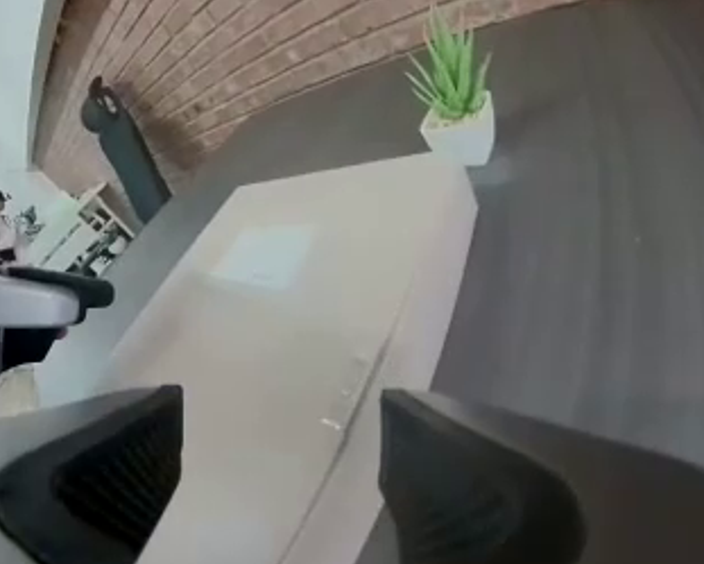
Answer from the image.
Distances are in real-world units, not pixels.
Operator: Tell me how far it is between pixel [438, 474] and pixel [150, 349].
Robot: Roughly 0.236 m.
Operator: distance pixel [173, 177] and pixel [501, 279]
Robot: Roughly 1.611 m.
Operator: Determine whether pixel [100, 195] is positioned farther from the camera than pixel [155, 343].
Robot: Yes.
